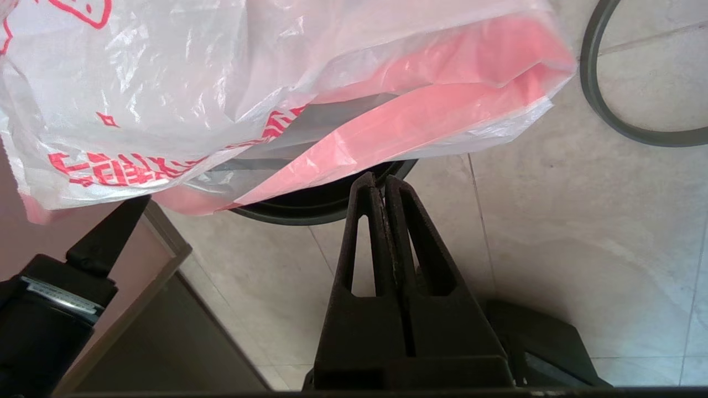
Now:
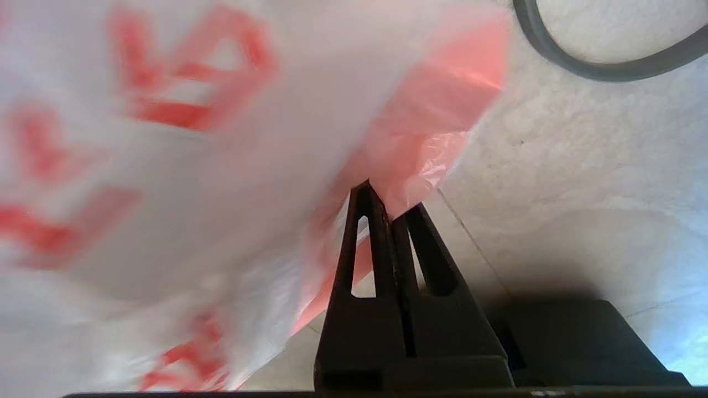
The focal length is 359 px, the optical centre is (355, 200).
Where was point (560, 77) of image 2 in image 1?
[596, 124]
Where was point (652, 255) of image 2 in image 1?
[626, 306]
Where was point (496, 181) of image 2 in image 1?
[521, 191]
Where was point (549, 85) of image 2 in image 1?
[586, 128]
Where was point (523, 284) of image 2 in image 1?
[511, 291]
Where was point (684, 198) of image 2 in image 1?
[666, 262]
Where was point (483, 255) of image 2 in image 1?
[489, 252]
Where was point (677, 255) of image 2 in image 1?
[647, 314]
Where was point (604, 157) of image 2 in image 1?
[612, 202]
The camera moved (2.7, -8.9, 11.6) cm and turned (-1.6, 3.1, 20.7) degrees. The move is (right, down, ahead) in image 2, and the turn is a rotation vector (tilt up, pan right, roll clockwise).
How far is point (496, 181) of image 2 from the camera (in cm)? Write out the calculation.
Match in image 1: (521, 191)
Lens distortion: small
Corrected for the turn = (521, 191) rotated by (1.6, -3.1, -20.7) degrees = (484, 128)
Disparity in y = 128 - 181 = -53 px
Pixels from centre = 128 - 200 = -72 px
Depth = (focal length × move down - pixels from centre × move ahead) / disparity = (359 × (-8.9) - (-72) × 11.6) / (-53) = (-3195.1 - (-835.2)) / (-53) = -2359.9 / (-53) = 44.5 cm
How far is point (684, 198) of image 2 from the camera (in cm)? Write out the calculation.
Match in image 1: (666, 262)
Lens distortion: small
Corrected for the turn = (666, 262) rotated by (1.6, -3.1, -20.7) degrees = (634, 144)
Disparity in y = 144 - 198 = -54 px
Pixels from centre = 144 - 200 = -56 px
Depth = (focal length × move down - pixels from centre × move ahead) / disparity = (359 × (-8.9) - (-56) × 11.6) / (-54) = (-3195.1 - (-649.6)) / (-54) = -2545.5 / (-54) = 47.1 cm
